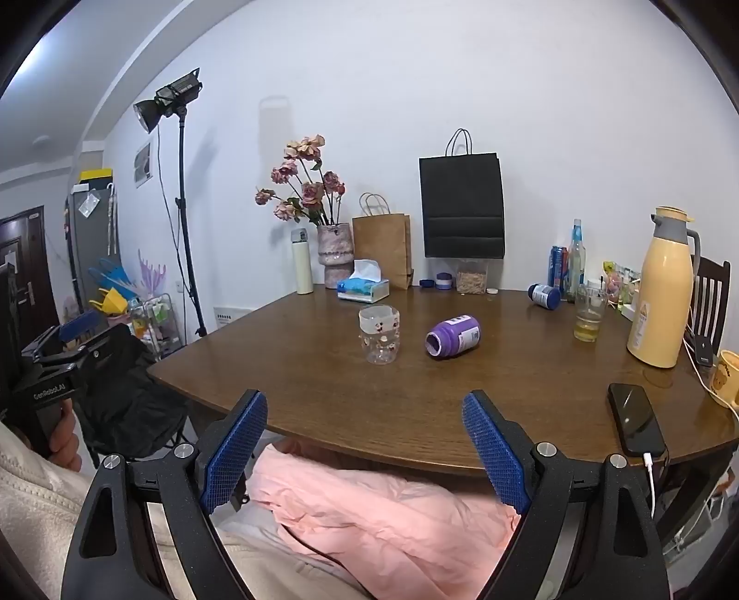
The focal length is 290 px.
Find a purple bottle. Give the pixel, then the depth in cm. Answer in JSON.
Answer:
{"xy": [453, 336], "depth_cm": 47.2}

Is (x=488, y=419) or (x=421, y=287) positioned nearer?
(x=488, y=419)

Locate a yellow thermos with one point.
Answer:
[661, 296]

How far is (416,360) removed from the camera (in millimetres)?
502

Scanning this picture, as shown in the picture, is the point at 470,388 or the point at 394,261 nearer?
the point at 470,388

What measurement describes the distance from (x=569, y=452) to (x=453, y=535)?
16.5 cm

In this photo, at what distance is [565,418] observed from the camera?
0.29m

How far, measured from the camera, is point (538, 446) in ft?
0.23

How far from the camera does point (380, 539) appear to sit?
9.56 inches

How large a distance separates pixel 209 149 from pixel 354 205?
990 millimetres

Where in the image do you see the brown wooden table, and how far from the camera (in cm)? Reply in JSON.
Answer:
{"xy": [508, 406], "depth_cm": 34.6}

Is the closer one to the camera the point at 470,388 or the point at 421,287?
the point at 470,388

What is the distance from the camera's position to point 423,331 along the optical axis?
627mm

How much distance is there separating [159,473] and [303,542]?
1.075 ft

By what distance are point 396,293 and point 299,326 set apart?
1.202 feet

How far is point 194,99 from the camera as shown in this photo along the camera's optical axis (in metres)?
0.81

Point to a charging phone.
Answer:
(635, 418)

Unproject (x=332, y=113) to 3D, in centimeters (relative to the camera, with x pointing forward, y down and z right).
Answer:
(93.7, -80.9, -13.1)

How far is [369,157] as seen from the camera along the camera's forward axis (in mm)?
954

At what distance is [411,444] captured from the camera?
30.8 centimetres

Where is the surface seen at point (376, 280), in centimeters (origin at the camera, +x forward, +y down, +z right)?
(87.7, -10.2, 3.5)
